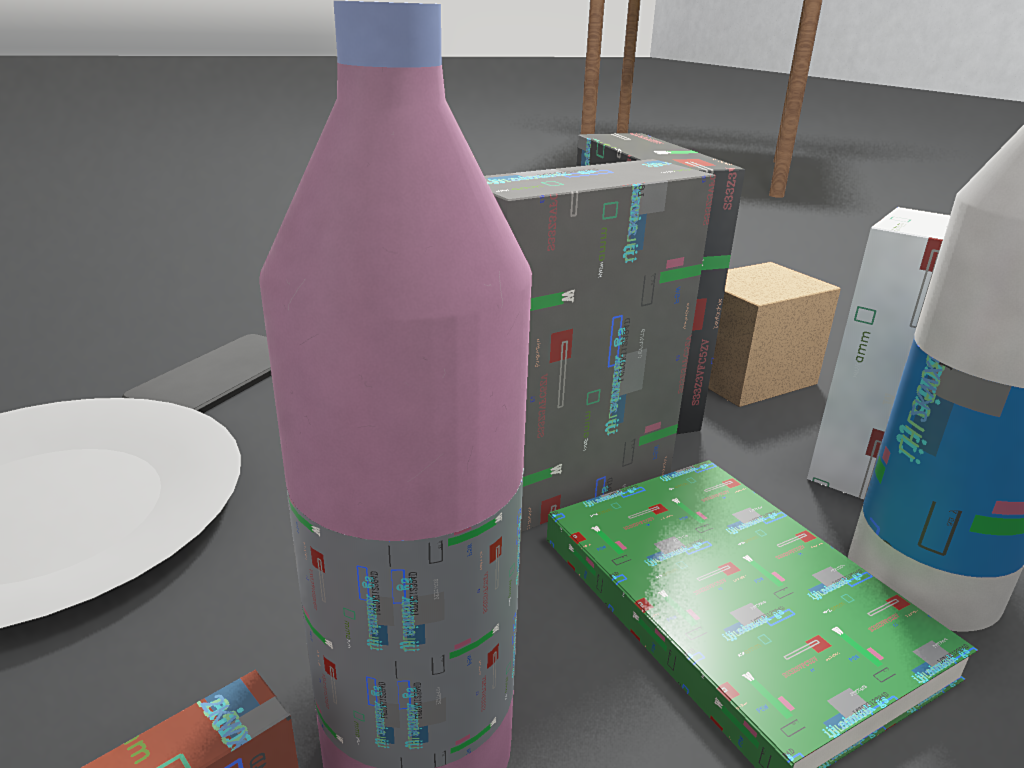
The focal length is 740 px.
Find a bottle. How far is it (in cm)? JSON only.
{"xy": [401, 410], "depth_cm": 21.9}
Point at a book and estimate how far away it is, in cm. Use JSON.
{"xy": [758, 616], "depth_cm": 39.9}
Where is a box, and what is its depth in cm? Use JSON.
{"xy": [604, 321], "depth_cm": 45.4}
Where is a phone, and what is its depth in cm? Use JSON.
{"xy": [210, 376], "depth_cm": 66.1}
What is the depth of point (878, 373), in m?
0.498
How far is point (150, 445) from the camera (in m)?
0.558
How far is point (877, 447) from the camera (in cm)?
51.6
